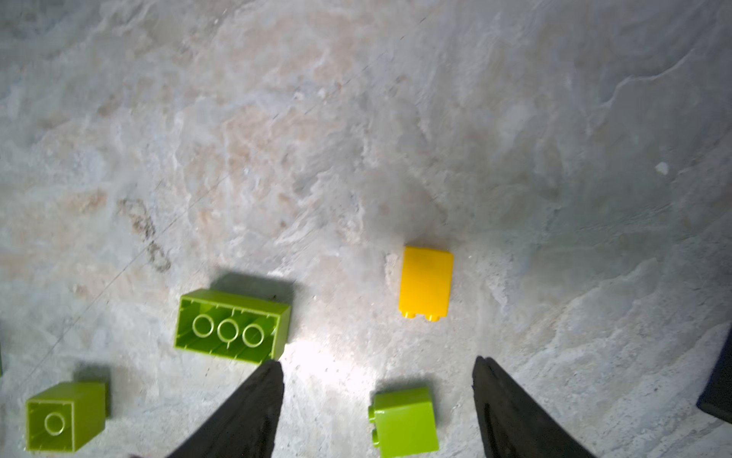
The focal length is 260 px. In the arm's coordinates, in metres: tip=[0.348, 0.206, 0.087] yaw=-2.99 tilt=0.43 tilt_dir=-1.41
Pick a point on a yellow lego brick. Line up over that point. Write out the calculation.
Yellow lego brick: pixel (428, 264)
Going straight down, the gripper lands at: (374, 300)
Gap right in the picture ≈ 0.035 m
Gap up in the picture ≈ 0.026 m
Picture right, in the arm's axes = (cos(yaw), sin(yaw)) = (cos(-2.99), sin(-2.99)) = (-0.989, -0.151)
Picture up, in the arm's axes = (-sin(yaw), cos(yaw)) = (0.151, -0.989)
Move = gap right × picture right + gap up × picture up = 0.035 × (-0.989, -0.151) + 0.026 × (0.151, -0.989) = (-0.031, -0.031) m
Target = tip + move = (0.348, 0.206) + (-0.031, -0.031) = (0.317, 0.175) m
Length of the move = √((-0.031)² + (-0.031)²) = 0.044 m
Lined up already (within 0.02 m)? 0.044 ≥ 0.02, so no
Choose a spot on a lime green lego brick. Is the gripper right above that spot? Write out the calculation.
Lime green lego brick: pixel (232, 326)
Going straight down, the gripper lands at: (374, 300)
Gap right in the picture ≈ -0.089 m
Gap up in the picture ≈ -0.012 m
Picture right, in the arm's axes = (cos(yaw), sin(yaw)) = (cos(-2.99), sin(-2.99)) = (-0.989, -0.151)
Picture up, in the arm's axes = (-sin(yaw), cos(yaw)) = (0.151, -0.989)
Move = gap right × picture right + gap up × picture up = -0.089 × (-0.989, -0.151) + (-0.012) × (0.151, -0.989) = (0.086, 0.025) m
Target = tip + move = (0.348, 0.206) + (0.086, 0.025) = (0.434, 0.231) m
Length of the move = √(0.086² + 0.025²) = 0.090 m
Lined up (within 0.02 m)? 0.090 ≥ 0.02, so no
